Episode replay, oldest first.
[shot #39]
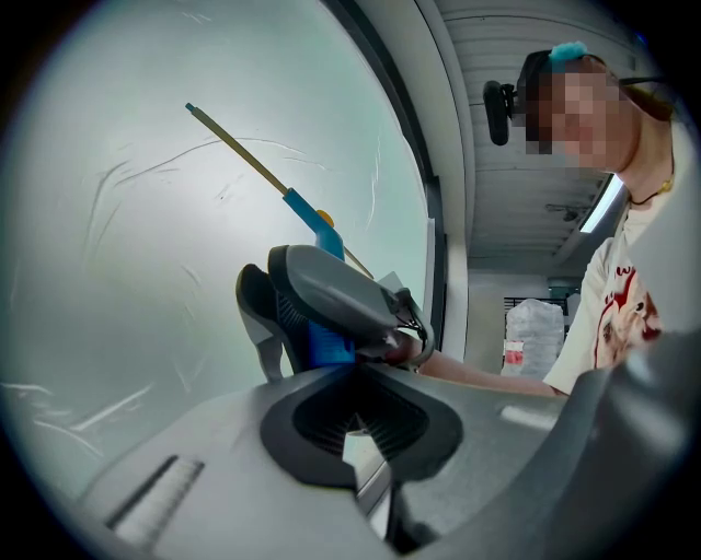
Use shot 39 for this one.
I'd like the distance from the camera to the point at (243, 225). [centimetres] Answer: 13.5 centimeters.
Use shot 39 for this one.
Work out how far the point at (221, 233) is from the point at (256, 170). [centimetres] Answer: 7.8 centimeters.
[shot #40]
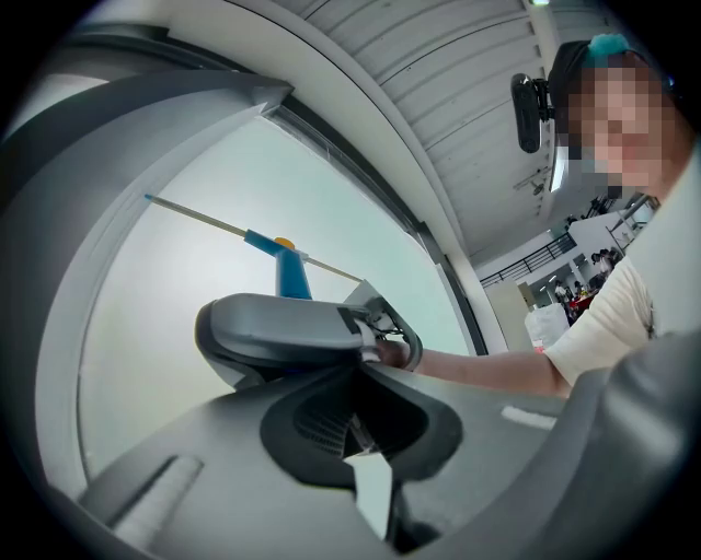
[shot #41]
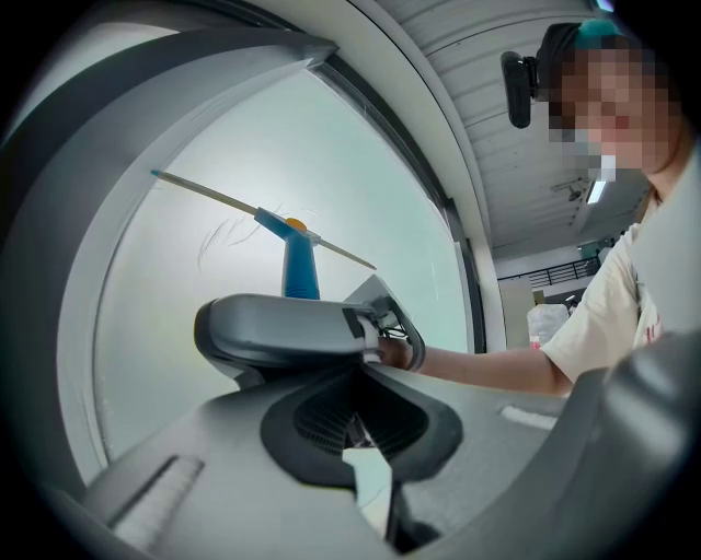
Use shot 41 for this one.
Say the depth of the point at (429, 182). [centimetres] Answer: 130.6 centimeters.
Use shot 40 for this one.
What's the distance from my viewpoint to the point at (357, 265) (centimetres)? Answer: 38.4 centimeters.
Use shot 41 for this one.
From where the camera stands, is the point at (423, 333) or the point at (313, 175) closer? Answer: The point at (313, 175).
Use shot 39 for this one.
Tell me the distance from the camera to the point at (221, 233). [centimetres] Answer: 11.8 centimeters.
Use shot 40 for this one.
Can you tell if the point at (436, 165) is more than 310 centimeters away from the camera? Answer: No.
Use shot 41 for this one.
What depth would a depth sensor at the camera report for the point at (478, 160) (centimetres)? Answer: 124.2 centimeters.
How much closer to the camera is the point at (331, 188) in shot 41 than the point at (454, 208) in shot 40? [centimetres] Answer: 158.4 centimeters.
